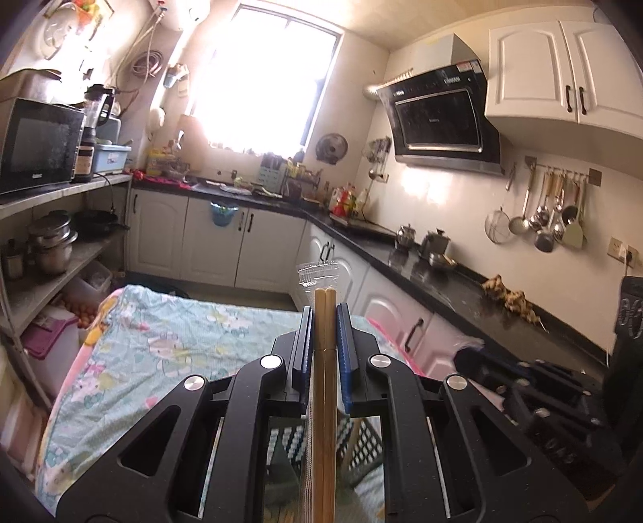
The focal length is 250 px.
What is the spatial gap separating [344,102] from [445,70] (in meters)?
1.327

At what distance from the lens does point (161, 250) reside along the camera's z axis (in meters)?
1.402

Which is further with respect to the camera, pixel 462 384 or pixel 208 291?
pixel 208 291

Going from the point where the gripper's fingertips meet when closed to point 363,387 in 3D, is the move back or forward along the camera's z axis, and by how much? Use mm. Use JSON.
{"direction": "back", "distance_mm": 61}

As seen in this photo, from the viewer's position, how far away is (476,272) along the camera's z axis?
1.063 meters

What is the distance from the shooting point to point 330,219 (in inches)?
60.87

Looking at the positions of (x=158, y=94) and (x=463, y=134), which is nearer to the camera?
(x=463, y=134)

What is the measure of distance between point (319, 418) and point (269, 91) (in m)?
2.376

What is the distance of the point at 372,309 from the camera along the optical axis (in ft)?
3.085

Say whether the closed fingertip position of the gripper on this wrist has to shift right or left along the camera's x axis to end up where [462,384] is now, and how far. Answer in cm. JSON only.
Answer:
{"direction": "right", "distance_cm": 4.5}

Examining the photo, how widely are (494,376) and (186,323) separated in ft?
1.899

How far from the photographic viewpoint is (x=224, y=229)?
59.85 inches

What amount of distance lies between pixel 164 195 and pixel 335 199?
130.4cm

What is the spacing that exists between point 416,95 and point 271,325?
55.99 inches

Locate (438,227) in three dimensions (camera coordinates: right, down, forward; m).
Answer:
(0.688, -0.169, 1.338)

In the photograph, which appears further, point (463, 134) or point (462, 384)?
point (463, 134)

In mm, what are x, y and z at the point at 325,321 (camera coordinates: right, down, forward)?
(2, 29, 110)

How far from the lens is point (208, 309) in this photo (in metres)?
0.586

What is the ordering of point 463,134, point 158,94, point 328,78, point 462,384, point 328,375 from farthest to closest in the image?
point 328,78
point 158,94
point 463,134
point 328,375
point 462,384

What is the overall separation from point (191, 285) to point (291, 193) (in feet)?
3.573

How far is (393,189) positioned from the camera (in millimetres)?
1764

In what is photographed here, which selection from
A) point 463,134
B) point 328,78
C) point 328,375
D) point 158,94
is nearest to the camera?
point 328,375

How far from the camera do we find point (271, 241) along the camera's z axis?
5.473ft

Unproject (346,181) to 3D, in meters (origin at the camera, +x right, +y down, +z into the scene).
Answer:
(0.234, -0.701, 2.231)

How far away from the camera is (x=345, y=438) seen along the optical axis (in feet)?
0.851

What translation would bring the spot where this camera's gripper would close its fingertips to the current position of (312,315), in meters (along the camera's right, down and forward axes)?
(-0.004, -0.008, -0.019)

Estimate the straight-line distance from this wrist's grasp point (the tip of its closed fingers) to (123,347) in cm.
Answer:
46.6
